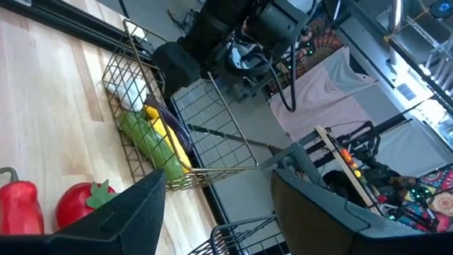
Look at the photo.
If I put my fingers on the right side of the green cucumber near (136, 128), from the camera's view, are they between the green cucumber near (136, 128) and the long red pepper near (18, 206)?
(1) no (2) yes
(1)
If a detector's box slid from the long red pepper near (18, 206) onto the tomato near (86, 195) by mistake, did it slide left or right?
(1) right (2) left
(1)
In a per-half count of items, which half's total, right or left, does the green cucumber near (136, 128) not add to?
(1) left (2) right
(2)
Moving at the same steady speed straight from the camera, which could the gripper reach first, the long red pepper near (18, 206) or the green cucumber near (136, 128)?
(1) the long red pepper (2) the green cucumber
(1)
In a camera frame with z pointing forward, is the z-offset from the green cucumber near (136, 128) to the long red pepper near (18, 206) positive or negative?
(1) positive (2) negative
(2)
